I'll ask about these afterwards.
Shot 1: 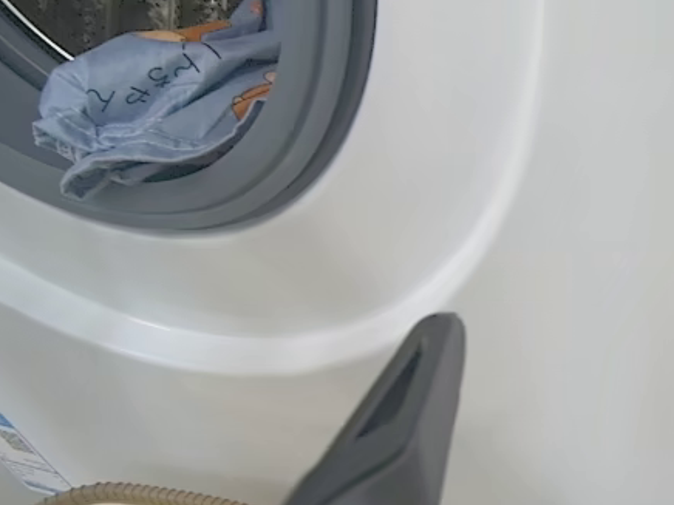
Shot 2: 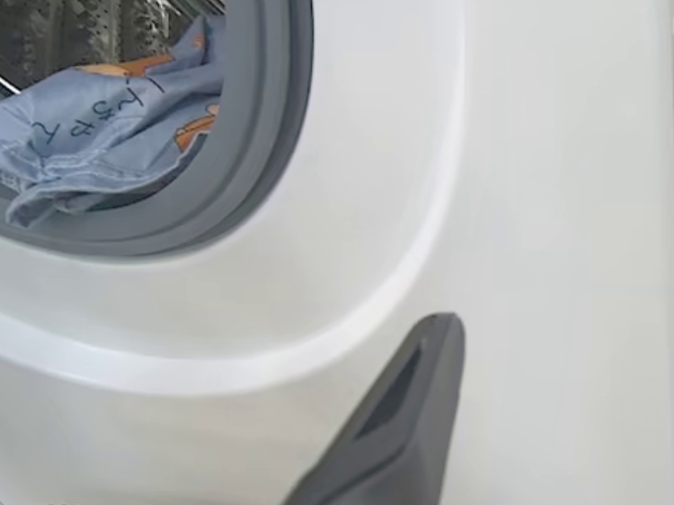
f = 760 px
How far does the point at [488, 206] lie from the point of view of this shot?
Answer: The distance between the camera and the point at [488, 206] comes out to 10.5 inches.
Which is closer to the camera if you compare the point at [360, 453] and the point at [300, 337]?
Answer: Checking the point at [360, 453] against the point at [300, 337], the one with less depth is the point at [360, 453].
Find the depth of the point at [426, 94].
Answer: Seen from the camera, the point at [426, 94] lies at a depth of 10.6 inches.
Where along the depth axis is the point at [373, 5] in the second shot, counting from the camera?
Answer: From where the picture was taken, the point at [373, 5] in the second shot is about 10.3 inches away.
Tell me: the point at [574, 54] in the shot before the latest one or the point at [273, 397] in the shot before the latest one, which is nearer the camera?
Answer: Of the point at [574, 54] in the shot before the latest one and the point at [273, 397] in the shot before the latest one, the one in front from the camera's view is the point at [574, 54] in the shot before the latest one.
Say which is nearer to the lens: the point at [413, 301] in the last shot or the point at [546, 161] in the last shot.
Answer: Between the point at [546, 161] in the last shot and the point at [413, 301] in the last shot, the nearer to the camera turns out to be the point at [546, 161] in the last shot.
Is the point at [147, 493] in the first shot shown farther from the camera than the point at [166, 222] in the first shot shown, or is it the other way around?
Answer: Between the point at [147, 493] in the first shot shown and the point at [166, 222] in the first shot shown, the more distant from the lens is the point at [147, 493] in the first shot shown.
